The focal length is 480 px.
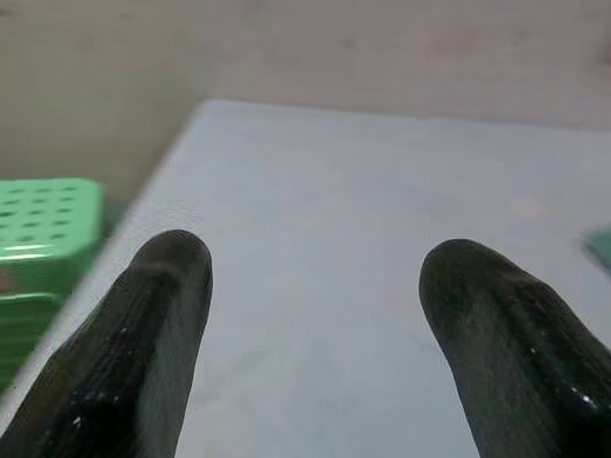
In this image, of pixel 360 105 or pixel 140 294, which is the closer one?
pixel 140 294

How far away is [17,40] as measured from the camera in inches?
30.89

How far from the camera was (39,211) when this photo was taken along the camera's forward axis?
2.264 feet

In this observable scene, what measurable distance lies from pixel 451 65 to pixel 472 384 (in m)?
0.873

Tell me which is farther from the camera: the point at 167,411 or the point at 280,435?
the point at 280,435

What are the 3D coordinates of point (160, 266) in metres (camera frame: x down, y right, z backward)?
(0.006, -0.024, -0.078)

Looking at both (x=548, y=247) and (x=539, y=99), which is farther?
(x=539, y=99)

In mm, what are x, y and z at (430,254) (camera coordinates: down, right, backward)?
(6, 27, -105)

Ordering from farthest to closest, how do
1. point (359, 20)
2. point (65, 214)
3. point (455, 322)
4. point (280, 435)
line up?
point (359, 20), point (65, 214), point (280, 435), point (455, 322)

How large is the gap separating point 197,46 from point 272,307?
0.654 m

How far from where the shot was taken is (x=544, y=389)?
6.4 centimetres

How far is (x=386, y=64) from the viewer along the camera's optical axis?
2.807ft

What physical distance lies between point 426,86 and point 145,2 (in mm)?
516

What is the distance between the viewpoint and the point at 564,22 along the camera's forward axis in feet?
2.767

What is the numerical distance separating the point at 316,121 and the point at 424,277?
2.317 ft

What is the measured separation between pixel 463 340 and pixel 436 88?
2.837ft

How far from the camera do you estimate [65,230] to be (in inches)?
25.69

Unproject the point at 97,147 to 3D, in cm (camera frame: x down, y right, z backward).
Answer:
(-15.2, -39.0, -86.8)

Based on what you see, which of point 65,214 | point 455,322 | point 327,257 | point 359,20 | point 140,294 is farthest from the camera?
point 359,20

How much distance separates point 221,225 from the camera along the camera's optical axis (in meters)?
0.396

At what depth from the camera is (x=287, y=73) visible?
2.789ft

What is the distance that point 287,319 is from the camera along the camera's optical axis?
0.293 m

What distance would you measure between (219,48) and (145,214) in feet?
1.712
